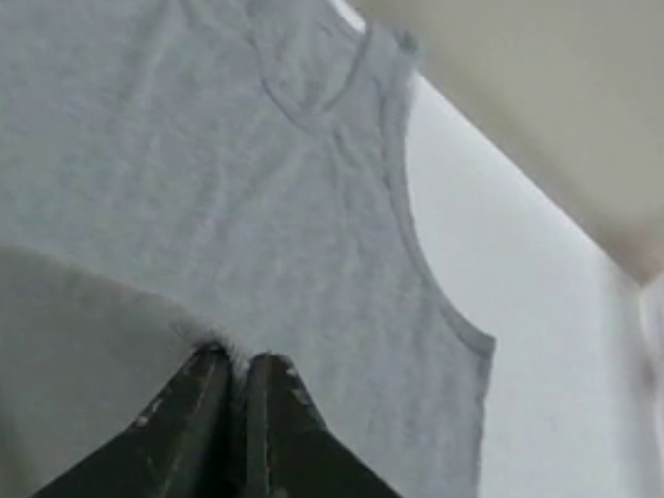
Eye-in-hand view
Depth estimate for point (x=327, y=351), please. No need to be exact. Looks like 22 in.
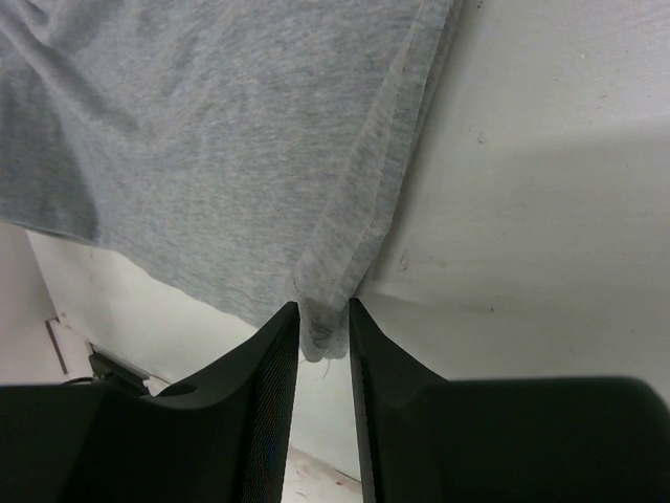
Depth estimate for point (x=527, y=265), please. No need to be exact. Looks like 5 in.
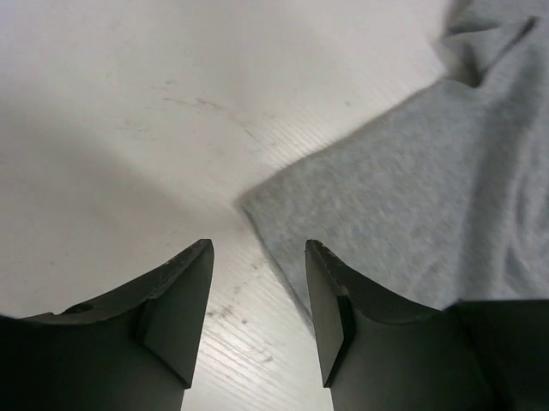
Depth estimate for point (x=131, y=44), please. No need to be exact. Looks like 6 in.
